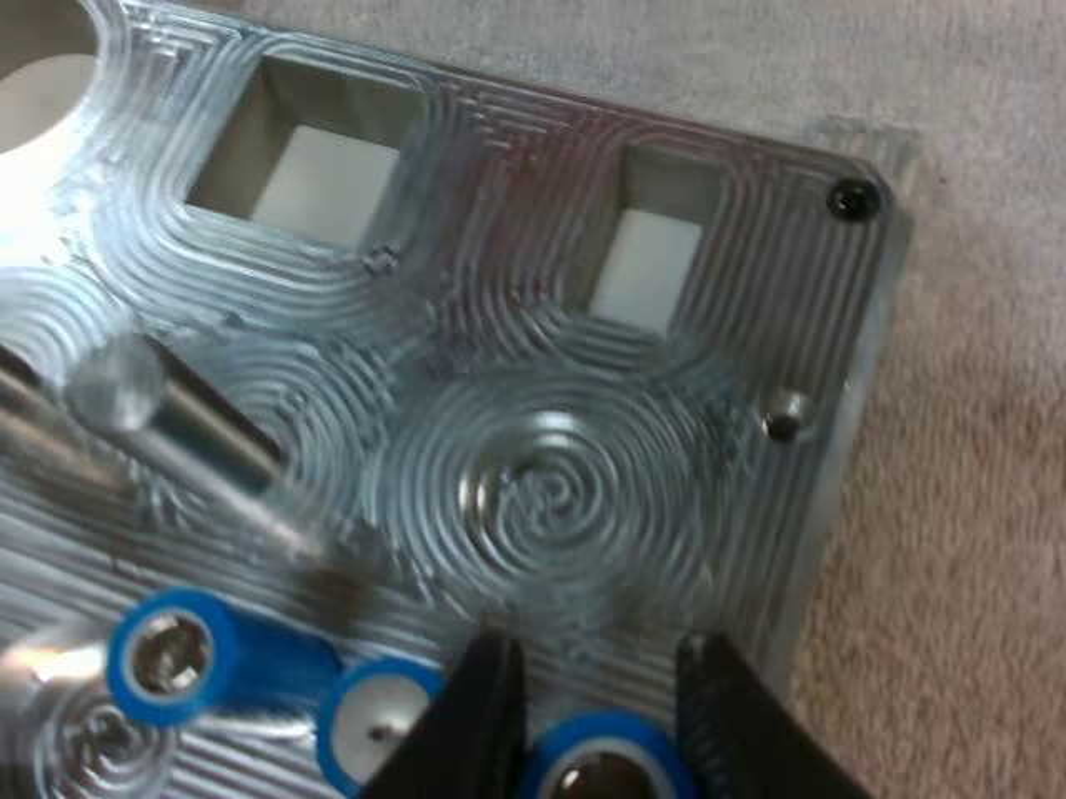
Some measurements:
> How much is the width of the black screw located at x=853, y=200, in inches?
0.4 in.
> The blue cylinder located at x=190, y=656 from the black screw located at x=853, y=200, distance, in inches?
5.8 in.
